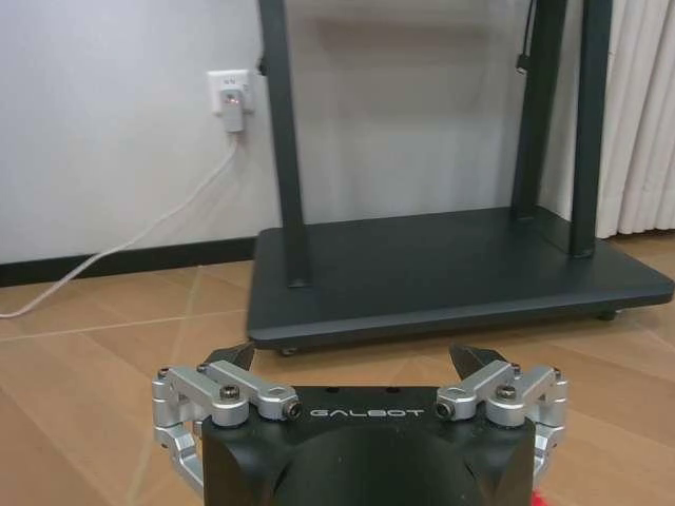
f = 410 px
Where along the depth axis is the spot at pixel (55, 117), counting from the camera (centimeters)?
84.0 cm.

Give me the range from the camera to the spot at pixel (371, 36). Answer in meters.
0.864 m.

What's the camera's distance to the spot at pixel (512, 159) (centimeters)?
102.9 cm.

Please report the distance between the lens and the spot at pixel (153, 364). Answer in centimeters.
68.1 cm.

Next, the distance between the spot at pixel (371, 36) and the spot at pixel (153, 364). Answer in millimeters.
772 mm.

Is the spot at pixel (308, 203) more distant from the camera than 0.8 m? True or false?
True.

